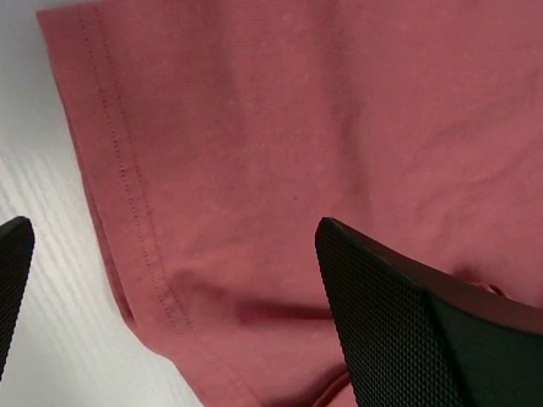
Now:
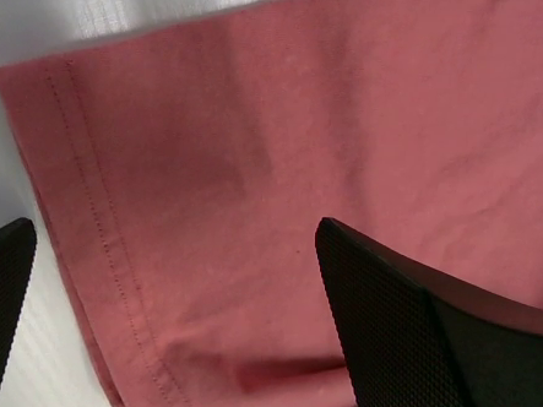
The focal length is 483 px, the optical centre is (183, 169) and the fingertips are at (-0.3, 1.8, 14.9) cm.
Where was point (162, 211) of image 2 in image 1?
[172, 146]
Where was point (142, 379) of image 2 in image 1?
[150, 297]
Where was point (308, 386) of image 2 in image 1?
[301, 329]
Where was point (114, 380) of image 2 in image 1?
[126, 295]
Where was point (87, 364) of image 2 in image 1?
[104, 278]
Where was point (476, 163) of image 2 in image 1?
[474, 131]
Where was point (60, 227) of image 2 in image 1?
[85, 150]
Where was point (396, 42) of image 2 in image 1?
[386, 8]
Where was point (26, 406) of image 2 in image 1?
[51, 311]
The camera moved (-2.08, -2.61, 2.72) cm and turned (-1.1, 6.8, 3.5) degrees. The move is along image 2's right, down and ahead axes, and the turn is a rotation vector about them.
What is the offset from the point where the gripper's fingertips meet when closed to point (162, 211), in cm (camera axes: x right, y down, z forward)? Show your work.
Match in image 1: (172, 146)
Lens distortion: small
With the camera's turn undone = (172, 146) rotated by (1.1, -6.8, -3.5) degrees = (113, 139)
Parallax in y = 139 - 211 = -72 px
Pixels from centre = 139 - 169 = -30 px
Depth = (focal length · move down - pixels from centre · move ahead) / parallax = (483 · (-2.61) - (-30) · 2.72) / (-72) = (-1260.63 - (-81.6)) / (-72) = -1179.03 / (-72) = 16.4 cm
Right of the camera = (x - centre x) · depth / focal length = (162 - 183) · 16.4 / 483 = -0.7 cm
Down from the camera = (y - centre y) · depth / focal length = (211 - 169) · 16.4 / 483 = 1.4 cm
From the fingertips = (right, down, depth) - fingertips = (-0.7, 1.4, 16.4) - (-0.3, 1.8, 14.9) = (-0.4, -0.4, 1.5) cm
Between the fingers? maybe
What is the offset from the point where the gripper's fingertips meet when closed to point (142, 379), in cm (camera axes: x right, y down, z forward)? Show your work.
Match in image 1: (150, 297)
Lens distortion: small
With the camera's turn undone = (150, 297) rotated by (1.1, -6.8, -3.5) degrees = (100, 292)
Parallax in y = 292 - 379 = -87 px
Pixels from centre = 292 - 169 = 123 px
Depth = (focal length · move down - pixels from centre · move ahead) / parallax = (483 · (-2.61) - 123 · 2.72) / (-87) = (-1260.63 - 334.56) / (-87) = -1595.19 / (-87) = 18.3 cm
Right of the camera = (x - centre x) · depth / focal length = (142 - 183) · 18.3 / 483 = -1.6 cm
Down from the camera = (y - centre y) · depth / focal length = (379 - 169) · 18.3 / 483 = 8.0 cm
From the fingertips = (right, down, depth) - fingertips = (-1.6, 8.0, 18.3) - (-0.3, 1.8, 14.9) = (-1.3, 6.2, 3.4) cm
Between the fingers? no
